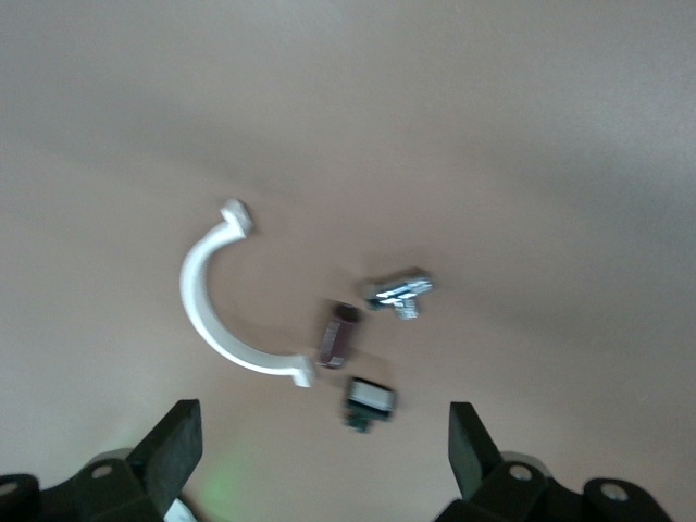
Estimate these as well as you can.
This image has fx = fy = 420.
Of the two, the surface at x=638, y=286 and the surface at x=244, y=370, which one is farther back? The surface at x=244, y=370
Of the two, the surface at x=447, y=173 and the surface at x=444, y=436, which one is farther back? The surface at x=444, y=436
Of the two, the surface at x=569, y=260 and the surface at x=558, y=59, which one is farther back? The surface at x=569, y=260
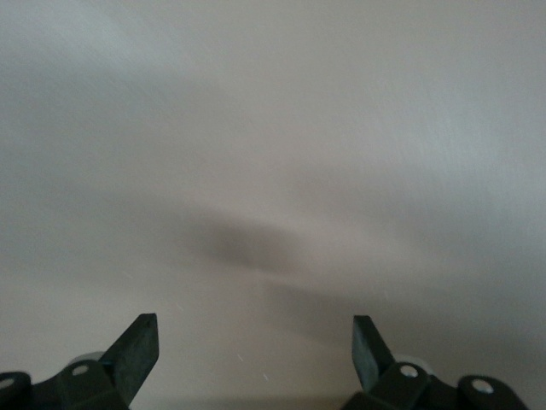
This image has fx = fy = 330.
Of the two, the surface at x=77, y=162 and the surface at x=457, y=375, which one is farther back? The surface at x=457, y=375
